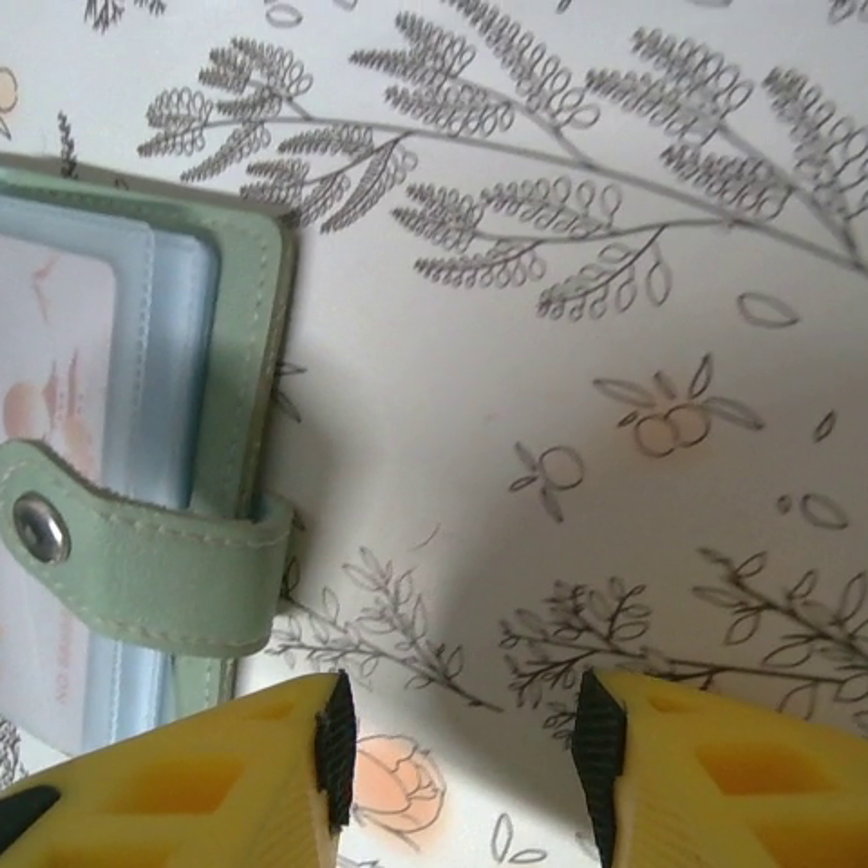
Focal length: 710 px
If the camera pans right, does the metal snap leave the frame later or earlier than whatever is at the centre right now? Earlier.
If I poke the metal snap on its left side, will it slide toward the centre of the photo? Yes.
